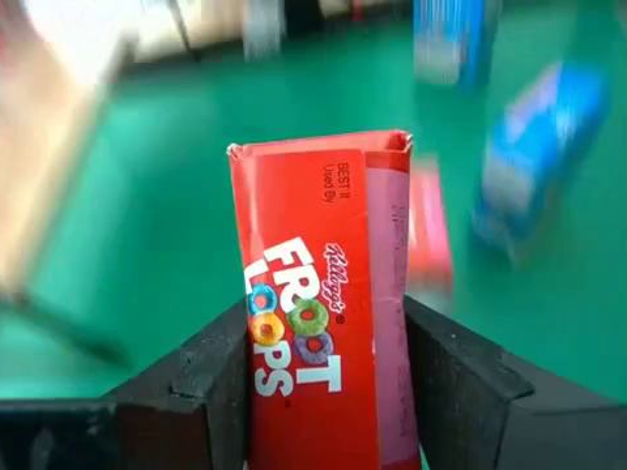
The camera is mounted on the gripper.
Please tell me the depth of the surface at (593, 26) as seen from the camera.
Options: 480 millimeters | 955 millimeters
480 millimeters
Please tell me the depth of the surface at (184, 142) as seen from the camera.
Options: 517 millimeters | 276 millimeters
517 millimeters
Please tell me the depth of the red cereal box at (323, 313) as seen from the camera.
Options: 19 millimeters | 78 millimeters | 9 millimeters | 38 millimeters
78 millimeters
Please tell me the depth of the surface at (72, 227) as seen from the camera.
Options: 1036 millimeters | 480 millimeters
480 millimeters
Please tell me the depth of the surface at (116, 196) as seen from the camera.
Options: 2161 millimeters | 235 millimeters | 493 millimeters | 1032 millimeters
493 millimeters
